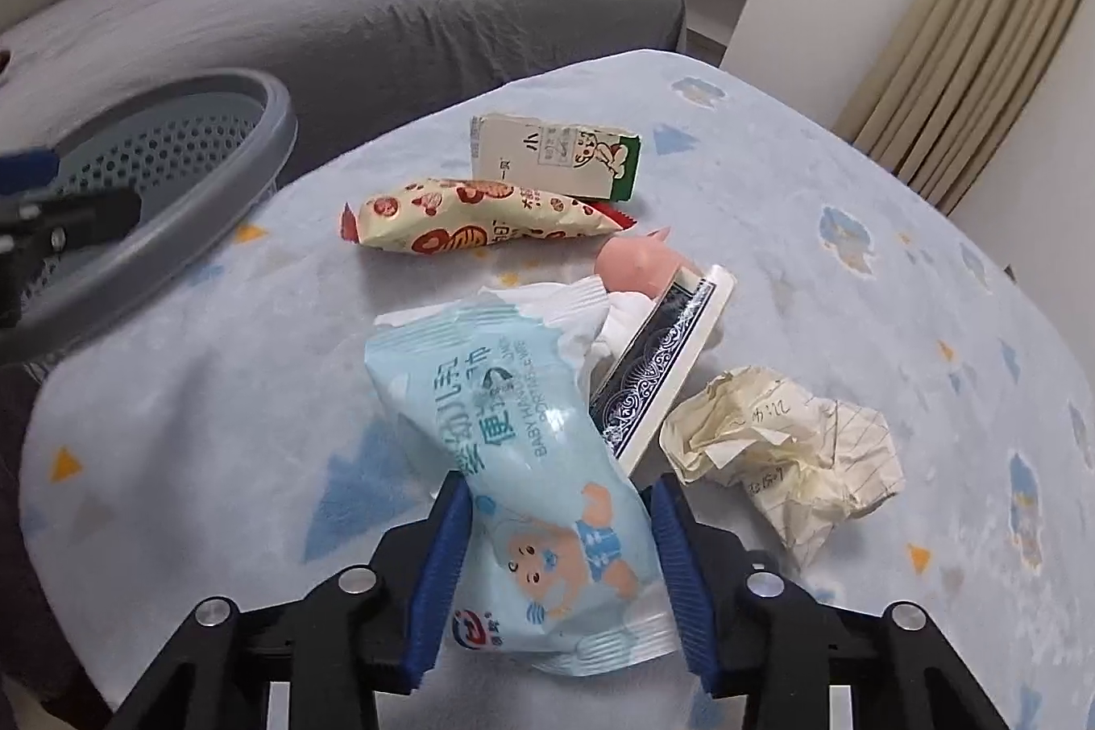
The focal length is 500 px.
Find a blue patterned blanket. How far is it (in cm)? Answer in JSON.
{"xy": [840, 277], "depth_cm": 27.7}
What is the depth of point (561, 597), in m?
0.108
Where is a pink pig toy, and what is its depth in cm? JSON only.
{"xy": [637, 265], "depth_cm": 19.2}
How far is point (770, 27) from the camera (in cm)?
141.3
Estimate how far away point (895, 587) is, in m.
0.162
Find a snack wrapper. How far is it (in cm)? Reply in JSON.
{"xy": [470, 220], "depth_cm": 19.3}
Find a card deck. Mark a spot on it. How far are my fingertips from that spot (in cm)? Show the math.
Where the fingertips would meet: pixel (565, 512), depth ≈ 12.9 cm
Card deck: pixel (662, 365), depth ≈ 15.6 cm
Ahead = object depth − fingertip depth = 15.6 − 12.9 = 2.7 cm
Right of the fingertips ≈ 3.1 cm
Down from the fingertips ≈ -4.0 cm
Distance = √(ahead² + right² + down²) = √(2.7² + 3.1² + (-4.0)²) = 5.7 cm
